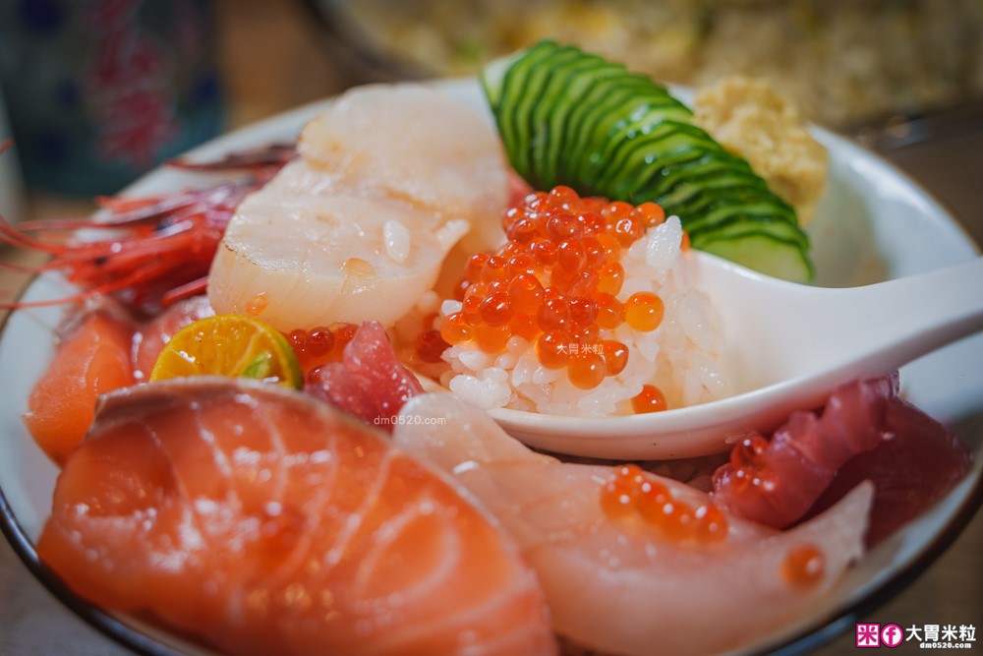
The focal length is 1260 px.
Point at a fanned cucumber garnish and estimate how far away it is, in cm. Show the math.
Location: (638, 153)
Edge pixels: (488, 68), (809, 263)
Apparent span = √((809 - 488)² + (263 - 68)²) = 376 px
Physical span ≈ 6.9 cm
Distance = focal length · physical span / apparent span = 1260 · 6.9 / 376 = 23.1 cm
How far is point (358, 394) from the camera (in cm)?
18.9
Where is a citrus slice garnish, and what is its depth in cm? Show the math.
Location: (229, 352)
Edge pixels: (162, 350), (296, 356)
Apparent span = √((296 - 162)² + (356 - 350)²) = 134 px
Physical span ≈ 2.1 cm
Distance = focal length · physical span / apparent span = 1260 · 2.1 / 134 = 19.7 cm
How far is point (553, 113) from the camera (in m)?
0.24
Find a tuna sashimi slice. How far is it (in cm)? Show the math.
Location: (845, 460)
Edge pixels: (714, 482), (959, 443)
Apparent span = √((959 - 714)² + (482 - 443)²) = 248 px
Physical span ≈ 3.6 cm
Distance = focal length · physical span / apparent span = 1260 · 3.6 / 248 = 18.3 cm
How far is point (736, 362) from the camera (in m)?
0.21
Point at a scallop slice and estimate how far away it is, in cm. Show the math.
Location: (365, 211)
Edge pixels: (217, 312), (489, 129)
Apparent span = √((489 - 217)² + (312 - 129)²) = 328 px
Physical span ≈ 5.7 cm
Distance = focal length · physical span / apparent span = 1260 · 5.7 / 328 = 21.9 cm
